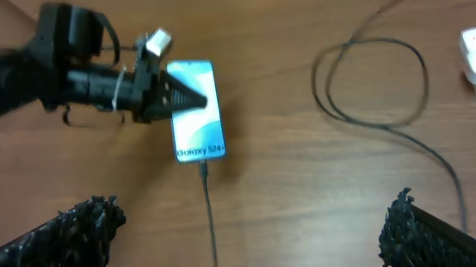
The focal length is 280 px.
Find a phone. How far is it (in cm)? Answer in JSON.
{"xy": [199, 138], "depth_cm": 41.3}
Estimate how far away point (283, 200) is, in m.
0.453
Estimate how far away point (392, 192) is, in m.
0.407
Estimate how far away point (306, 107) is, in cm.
51.3
